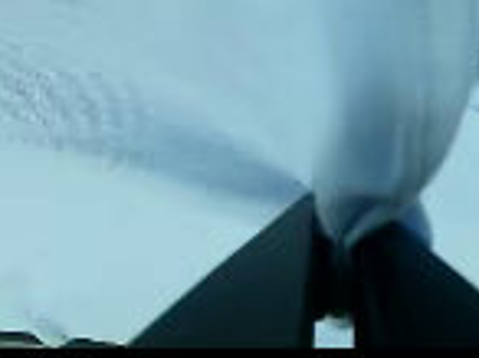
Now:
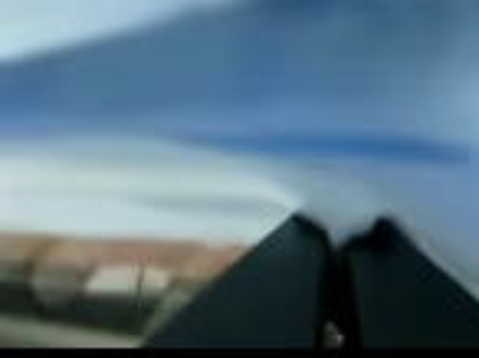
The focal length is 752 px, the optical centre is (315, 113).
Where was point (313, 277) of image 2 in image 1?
on the gripper
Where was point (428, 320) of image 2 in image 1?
on the gripper
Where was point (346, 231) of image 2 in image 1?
on the gripper
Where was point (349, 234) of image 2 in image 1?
on the gripper
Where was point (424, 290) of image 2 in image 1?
on the gripper
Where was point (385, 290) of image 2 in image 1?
on the gripper
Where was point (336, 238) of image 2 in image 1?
on the gripper
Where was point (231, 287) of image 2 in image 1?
on the gripper
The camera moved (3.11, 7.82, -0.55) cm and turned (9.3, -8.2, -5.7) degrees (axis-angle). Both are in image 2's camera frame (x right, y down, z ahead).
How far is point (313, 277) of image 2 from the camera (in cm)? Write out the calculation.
Same point in image 1: it moves with the camera, so can't triangulate
Depth: about 12.3 cm
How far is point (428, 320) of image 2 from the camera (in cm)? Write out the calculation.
Same point in image 1: it moves with the camera, so can't triangulate
Depth: about 10.5 cm
